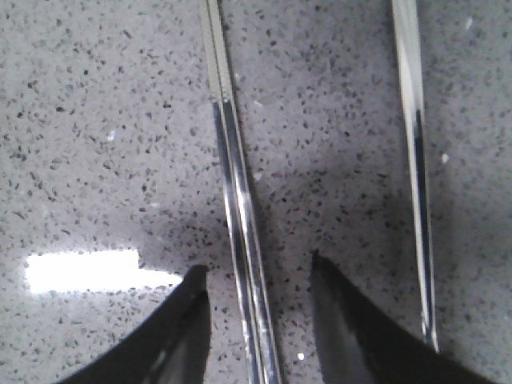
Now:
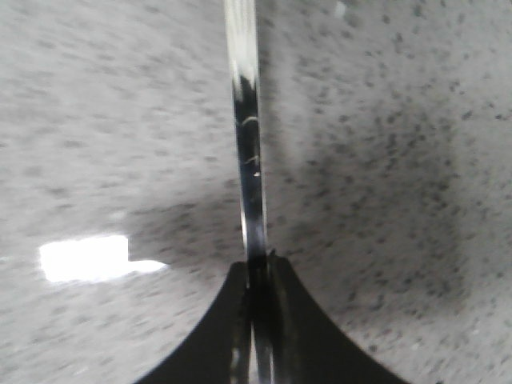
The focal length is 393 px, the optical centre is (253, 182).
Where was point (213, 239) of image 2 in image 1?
[339, 203]
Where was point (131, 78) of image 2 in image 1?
[289, 58]
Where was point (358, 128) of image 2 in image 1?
[475, 118]
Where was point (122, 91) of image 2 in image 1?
[279, 69]
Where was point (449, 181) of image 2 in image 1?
out of view
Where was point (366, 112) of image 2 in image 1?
[482, 105]
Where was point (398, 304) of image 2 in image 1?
[495, 275]
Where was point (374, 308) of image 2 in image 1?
[474, 277]
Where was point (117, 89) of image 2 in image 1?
[276, 67]
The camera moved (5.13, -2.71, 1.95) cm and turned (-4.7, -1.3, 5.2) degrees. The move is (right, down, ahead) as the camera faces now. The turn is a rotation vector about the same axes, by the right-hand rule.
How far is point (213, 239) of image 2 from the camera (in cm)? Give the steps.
In image 1: (339, 203)
Lens distortion: small
With the camera's turn undone = (339, 203) rotated by (4.7, 1.3, -5.2) degrees = (348, 162)
Parallax in x = 348 - 213 = 135 px
Pixels from centre = 348 - 253 = 95 px
Depth = (focal length * move right - pixels from centre * move ahead) / parallax = (393 * 5.13 - 95 * 1.95) / 135 = (2016.09 - 185.25) / 135 = 1830.84 / 135 = 13.6 cm
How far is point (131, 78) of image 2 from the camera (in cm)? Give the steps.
In image 1: (289, 58)
Lens distortion: small
With the camera's turn undone = (289, 58) rotated by (4.7, 1.3, -5.2) degrees = (286, 18)
Parallax in x = 286 - 131 = 155 px
Pixels from centre = 286 - 253 = 33 px
Depth = (focal length * move right - pixels from centre * move ahead) / parallax = (393 * 5.13 - 33 * 1.95) / 155 = (2016.09 - 64.35) / 155 = 1951.74 / 155 = 12.6 cm
